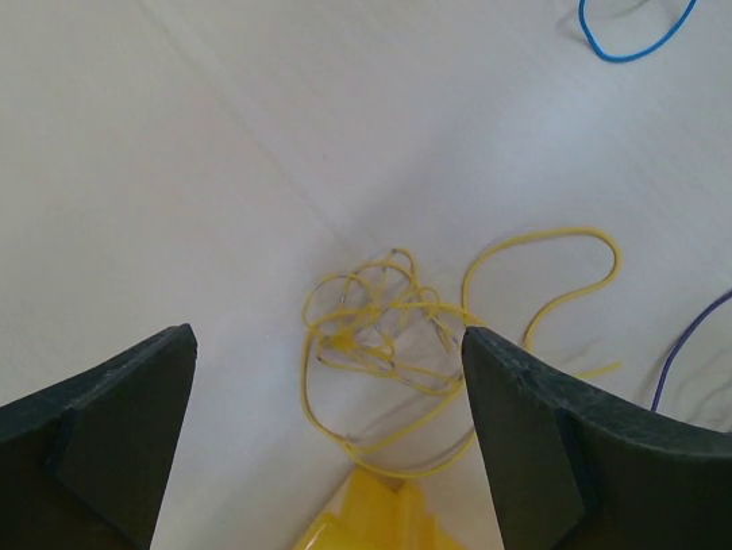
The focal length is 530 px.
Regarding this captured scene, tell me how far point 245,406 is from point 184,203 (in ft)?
0.33

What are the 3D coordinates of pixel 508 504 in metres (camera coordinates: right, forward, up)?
(0.030, 0.113, -0.049)

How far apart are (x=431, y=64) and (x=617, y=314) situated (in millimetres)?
134

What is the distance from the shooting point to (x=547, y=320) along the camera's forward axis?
0.23 m

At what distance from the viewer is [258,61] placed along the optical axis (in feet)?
0.79

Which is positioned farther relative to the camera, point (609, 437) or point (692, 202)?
point (692, 202)

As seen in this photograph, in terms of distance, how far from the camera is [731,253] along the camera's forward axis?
221mm

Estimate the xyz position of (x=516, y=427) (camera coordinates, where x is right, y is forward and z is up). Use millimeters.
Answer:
(30, 106, -31)

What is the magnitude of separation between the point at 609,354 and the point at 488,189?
0.287 feet

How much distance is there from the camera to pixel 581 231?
227 millimetres

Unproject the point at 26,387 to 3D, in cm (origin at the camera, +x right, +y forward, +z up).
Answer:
(-17.2, 25.8, -5.7)

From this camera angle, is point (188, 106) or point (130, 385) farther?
point (188, 106)

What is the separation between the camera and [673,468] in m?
0.06

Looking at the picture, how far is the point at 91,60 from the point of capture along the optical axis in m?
0.25

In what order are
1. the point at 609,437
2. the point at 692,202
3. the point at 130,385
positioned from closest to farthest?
the point at 609,437
the point at 130,385
the point at 692,202

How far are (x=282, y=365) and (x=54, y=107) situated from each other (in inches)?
6.66

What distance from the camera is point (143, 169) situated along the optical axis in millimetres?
249

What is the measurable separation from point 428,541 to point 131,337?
16.3cm

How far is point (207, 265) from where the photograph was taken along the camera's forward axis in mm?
246

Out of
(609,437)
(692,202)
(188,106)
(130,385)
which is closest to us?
(609,437)

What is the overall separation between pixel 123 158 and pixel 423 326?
0.16 metres

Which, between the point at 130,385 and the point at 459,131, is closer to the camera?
the point at 130,385

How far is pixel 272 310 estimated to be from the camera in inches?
9.59
